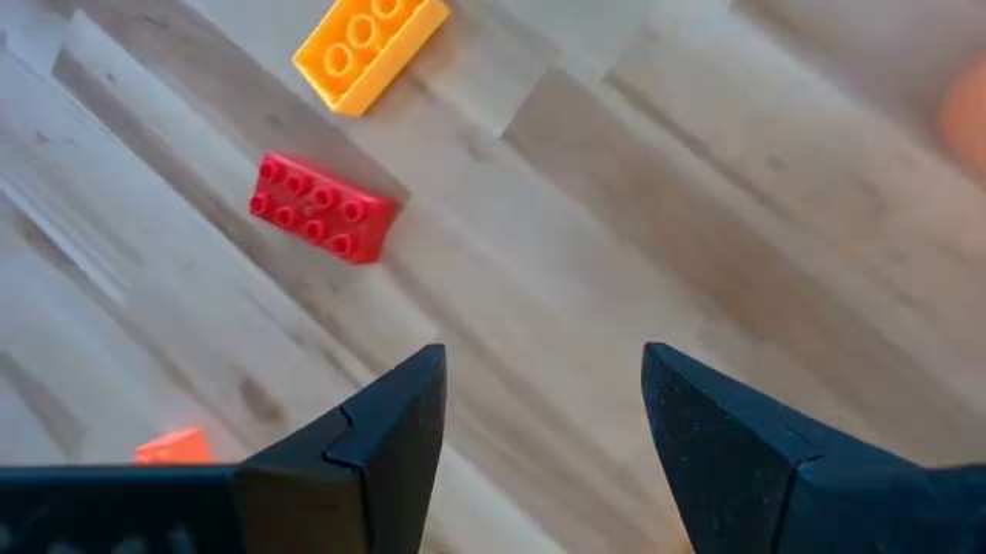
Tell me the actual length of the red block seen at column 333, row 214.
approximately 66mm
Checking: how far is the yellow oblong block seen at column 372, row 33 from the red block seen at column 333, row 214?
approximately 79mm
10mm: is the red block seen at column 333, row 214 wider than that?
yes
